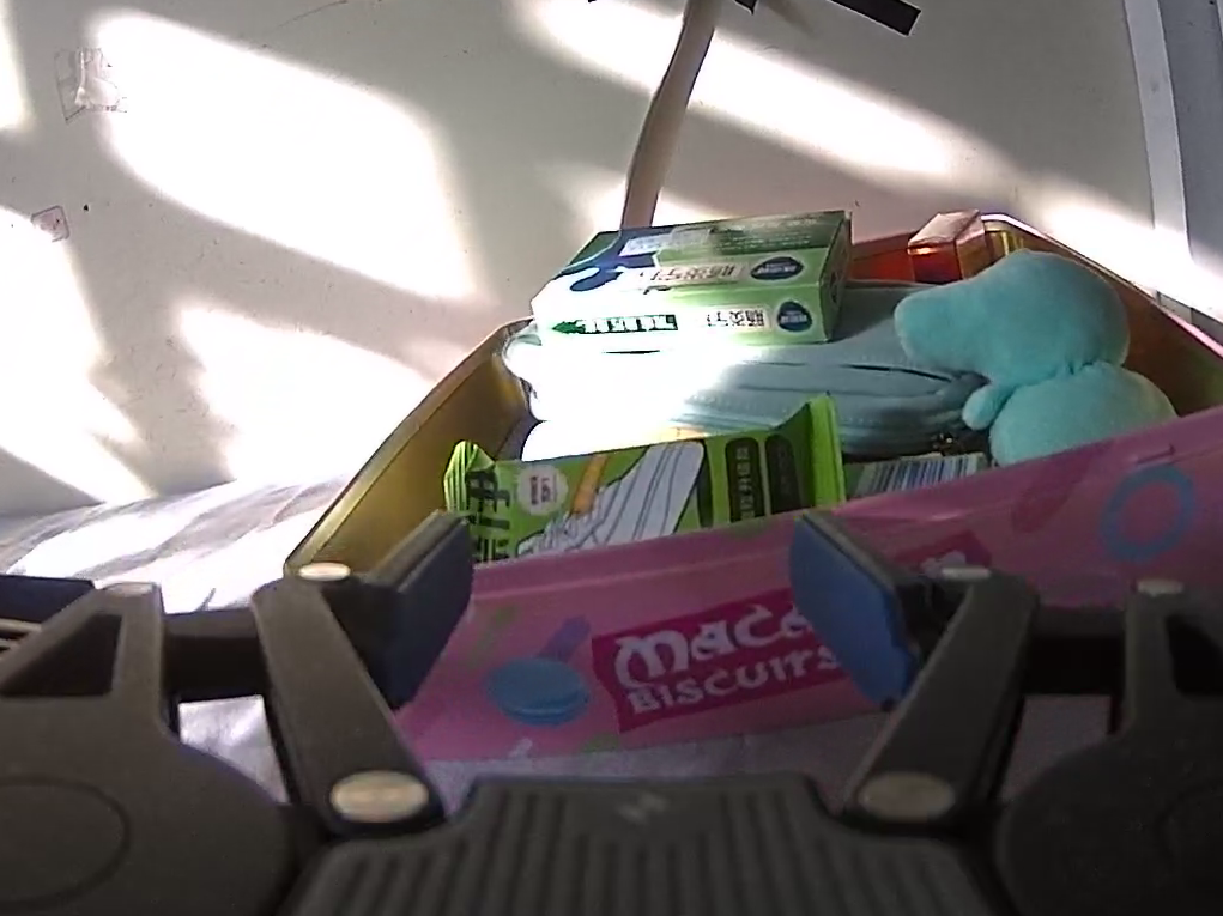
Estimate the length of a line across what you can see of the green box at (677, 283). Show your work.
Real size ≈ 13.0 cm
Edge pixels: (542, 290), (844, 275)
Size in the image = √((844 - 542)² + (290 - 275)²) = 302 px
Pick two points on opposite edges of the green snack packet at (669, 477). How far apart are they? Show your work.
Real size ≈ 13.0 cm
Edge pixels: (447, 505), (839, 456)
Size in the image = √((839 - 447)² + (505 - 456)²) = 395 px
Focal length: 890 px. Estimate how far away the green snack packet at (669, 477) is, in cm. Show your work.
Distance = focal length · real size / size in the image = 890 · 13.0 / 395 = 29.3 cm
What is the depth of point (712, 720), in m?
0.238
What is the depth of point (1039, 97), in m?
0.515
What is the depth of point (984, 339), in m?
0.281
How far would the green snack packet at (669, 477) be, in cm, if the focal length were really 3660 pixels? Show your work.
Distance = focal length · real size / size in the image = 3660 · 13.0 / 395 = 120.5 cm
